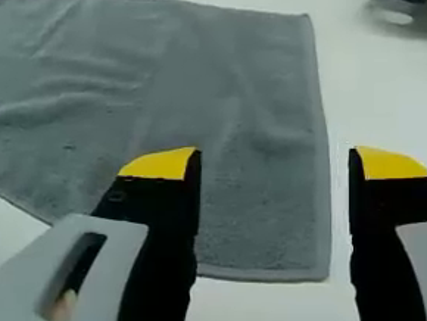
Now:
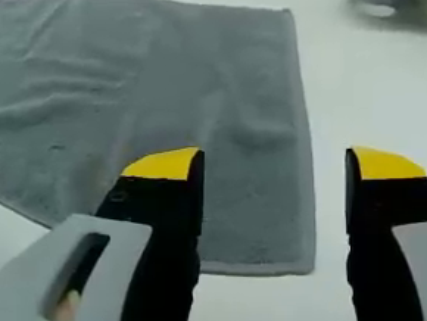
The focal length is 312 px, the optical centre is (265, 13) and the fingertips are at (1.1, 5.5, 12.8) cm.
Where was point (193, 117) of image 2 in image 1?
[210, 121]
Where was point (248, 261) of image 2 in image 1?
[262, 267]
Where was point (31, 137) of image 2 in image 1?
[43, 136]
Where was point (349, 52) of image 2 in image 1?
[366, 58]
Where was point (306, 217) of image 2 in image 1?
[322, 224]
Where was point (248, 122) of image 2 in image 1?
[266, 129]
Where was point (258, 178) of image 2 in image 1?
[273, 185]
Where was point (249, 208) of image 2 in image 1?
[264, 214]
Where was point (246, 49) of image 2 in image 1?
[261, 52]
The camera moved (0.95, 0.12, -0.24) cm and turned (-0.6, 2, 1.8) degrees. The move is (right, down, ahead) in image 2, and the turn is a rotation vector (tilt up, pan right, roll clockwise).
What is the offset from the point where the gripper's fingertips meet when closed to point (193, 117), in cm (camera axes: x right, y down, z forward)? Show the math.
In image 1: (210, 121)
Lens distortion: small
With the camera's turn undone = (210, 121) rotated by (0.6, -2, -1.8) degrees = (202, 120)
Disparity in x = 202 - 193 = 9 px, too small to triangulate
Depth by eye ≈ 27.6 cm
Right of the camera ≈ -6.7 cm
Down from the camera ≈ 9.8 cm
Offset = (right, down, depth) - fingertips = (-6.7, 9.8, 27.6) - (1.1, 5.5, 12.8) = (-7.8, 4.3, 14.8) cm
Between the fingers? no
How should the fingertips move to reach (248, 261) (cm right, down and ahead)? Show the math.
In image 1: (262, 267)
Lens distortion: too large to triangulate
Depth by eye ≈ 16.5 cm
Right of the camera ≈ -1.2 cm
Down from the camera ≈ 17.2 cm
Offset = (right, down, depth) - fingertips = (-1.2, 17.2, 16.5) - (1.1, 5.5, 12.8) = (-2.3, 11.7, 3.7) cm
Between the fingers? no
